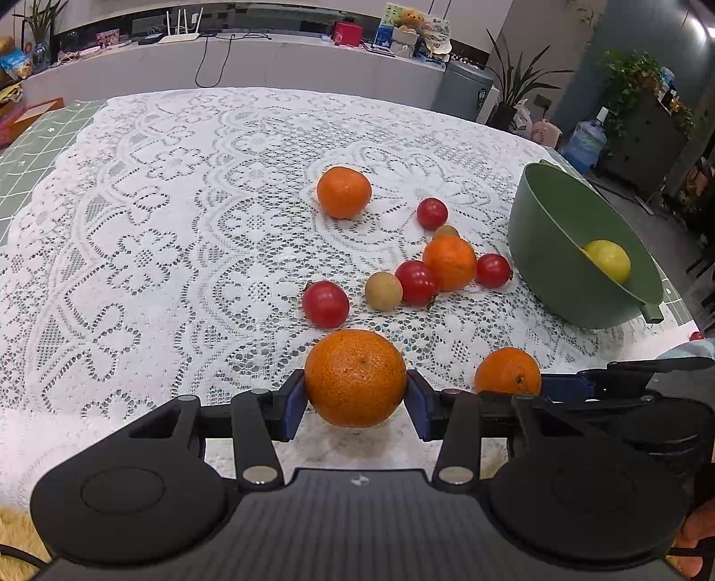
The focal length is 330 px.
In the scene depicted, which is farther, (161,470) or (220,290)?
(220,290)

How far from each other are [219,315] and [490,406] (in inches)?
6.80

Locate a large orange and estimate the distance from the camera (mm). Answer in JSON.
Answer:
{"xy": [355, 376], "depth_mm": 128}

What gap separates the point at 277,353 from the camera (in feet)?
0.647

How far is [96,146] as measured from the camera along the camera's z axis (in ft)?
0.946

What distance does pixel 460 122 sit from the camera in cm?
56.5

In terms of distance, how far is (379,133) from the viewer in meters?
0.428

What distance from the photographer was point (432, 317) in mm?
243

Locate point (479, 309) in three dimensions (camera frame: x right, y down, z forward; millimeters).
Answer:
(98, 9, 260)

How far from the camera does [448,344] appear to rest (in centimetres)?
23.3

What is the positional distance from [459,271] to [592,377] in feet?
0.410

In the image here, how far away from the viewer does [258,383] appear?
0.181m

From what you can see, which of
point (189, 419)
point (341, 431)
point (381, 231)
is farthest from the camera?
point (381, 231)

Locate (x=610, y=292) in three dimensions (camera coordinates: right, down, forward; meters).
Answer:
(0.199, -0.005, 0.209)

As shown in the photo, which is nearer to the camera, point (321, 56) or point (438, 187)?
point (438, 187)

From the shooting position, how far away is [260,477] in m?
0.060

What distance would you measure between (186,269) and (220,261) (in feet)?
0.089

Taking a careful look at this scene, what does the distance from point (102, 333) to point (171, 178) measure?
0.176 metres
